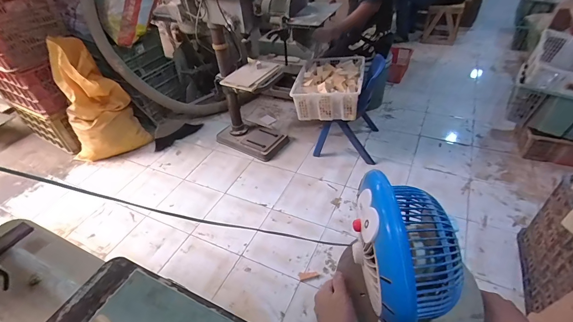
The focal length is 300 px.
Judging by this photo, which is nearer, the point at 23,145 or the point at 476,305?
the point at 476,305

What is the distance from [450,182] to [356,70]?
79.1cm

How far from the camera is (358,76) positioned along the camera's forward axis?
1616mm

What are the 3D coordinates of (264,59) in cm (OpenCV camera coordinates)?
(-16.3, -76.9, 226.9)

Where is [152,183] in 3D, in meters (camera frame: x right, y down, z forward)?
(-0.814, 0.137, 1.824)

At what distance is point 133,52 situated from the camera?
206.6 cm

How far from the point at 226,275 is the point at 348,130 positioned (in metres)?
0.960

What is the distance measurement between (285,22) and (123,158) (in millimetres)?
1414

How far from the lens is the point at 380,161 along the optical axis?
1.758m

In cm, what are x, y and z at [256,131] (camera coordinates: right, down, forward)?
(-19.9, -19.6, 200.8)

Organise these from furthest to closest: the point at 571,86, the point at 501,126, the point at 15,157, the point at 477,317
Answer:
the point at 15,157 > the point at 501,126 > the point at 571,86 > the point at 477,317

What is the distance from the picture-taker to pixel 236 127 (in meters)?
2.049

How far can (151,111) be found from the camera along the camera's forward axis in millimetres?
2263

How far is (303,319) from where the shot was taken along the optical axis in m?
1.121

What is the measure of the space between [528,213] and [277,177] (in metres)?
1.250

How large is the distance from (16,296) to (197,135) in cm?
163.2

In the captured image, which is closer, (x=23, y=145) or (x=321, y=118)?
(x=321, y=118)

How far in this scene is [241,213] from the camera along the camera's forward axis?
1564mm

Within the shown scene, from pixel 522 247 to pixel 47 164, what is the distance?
9.025ft

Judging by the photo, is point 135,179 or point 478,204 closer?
point 478,204

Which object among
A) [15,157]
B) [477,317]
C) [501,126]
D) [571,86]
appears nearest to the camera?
[477,317]

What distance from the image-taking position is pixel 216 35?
1.667m

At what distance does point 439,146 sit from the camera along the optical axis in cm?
182.0
